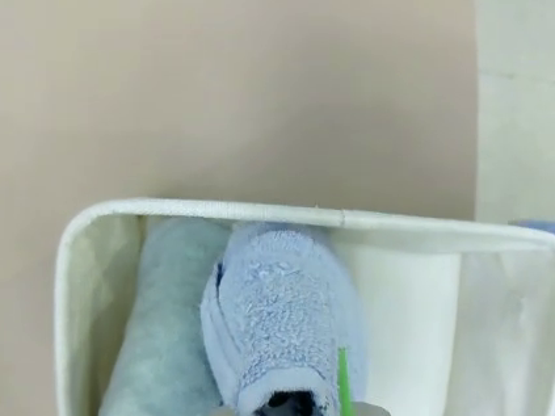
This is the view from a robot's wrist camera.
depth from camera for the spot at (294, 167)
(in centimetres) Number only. 36.5
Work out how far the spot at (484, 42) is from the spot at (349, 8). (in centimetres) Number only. 109.4
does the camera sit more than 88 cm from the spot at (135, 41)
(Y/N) N
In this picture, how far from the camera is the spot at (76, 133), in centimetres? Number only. 35.4
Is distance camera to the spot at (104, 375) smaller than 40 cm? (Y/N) Y
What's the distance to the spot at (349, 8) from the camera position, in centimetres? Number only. 36.7
